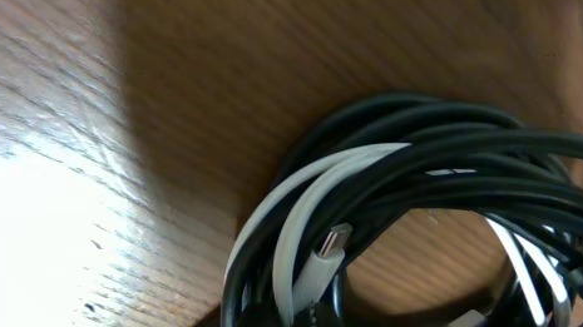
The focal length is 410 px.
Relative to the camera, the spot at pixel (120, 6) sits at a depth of 3.3 inches.
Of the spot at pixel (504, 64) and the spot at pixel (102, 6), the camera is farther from the spot at pixel (504, 64).
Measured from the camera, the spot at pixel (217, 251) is 4.3 inches away.
